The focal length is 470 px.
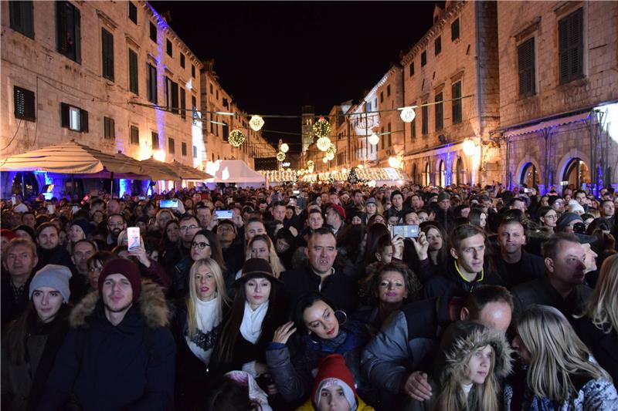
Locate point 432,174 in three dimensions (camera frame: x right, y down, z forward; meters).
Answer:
(8.52, -2.12, 32.16)

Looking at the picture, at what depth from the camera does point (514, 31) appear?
2047 centimetres

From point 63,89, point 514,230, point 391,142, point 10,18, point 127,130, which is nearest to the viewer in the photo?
point 514,230

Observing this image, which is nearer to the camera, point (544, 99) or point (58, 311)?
point (58, 311)

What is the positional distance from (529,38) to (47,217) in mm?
18870

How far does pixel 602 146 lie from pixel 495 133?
793cm

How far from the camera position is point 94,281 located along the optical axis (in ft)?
15.0

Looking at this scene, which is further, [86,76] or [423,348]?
[86,76]

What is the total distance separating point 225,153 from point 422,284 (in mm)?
46528

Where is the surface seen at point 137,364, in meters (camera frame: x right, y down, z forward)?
(-1.11, 1.04, 3.05)

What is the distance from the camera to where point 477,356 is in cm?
257

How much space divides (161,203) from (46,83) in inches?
341

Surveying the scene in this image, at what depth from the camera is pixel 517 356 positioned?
9.29 ft

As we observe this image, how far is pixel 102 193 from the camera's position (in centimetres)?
1667

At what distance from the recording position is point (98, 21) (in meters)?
19.8

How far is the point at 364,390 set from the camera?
3273mm

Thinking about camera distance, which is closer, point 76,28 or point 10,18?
point 10,18

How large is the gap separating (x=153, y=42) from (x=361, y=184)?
1476 cm

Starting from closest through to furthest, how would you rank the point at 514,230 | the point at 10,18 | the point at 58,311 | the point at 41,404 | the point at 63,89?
the point at 41,404, the point at 58,311, the point at 514,230, the point at 10,18, the point at 63,89

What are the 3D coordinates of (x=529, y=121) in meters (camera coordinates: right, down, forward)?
(8.95, -3.42, 19.00)

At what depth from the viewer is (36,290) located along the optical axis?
3.69 metres

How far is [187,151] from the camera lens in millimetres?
34812

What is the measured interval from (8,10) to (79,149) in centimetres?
567
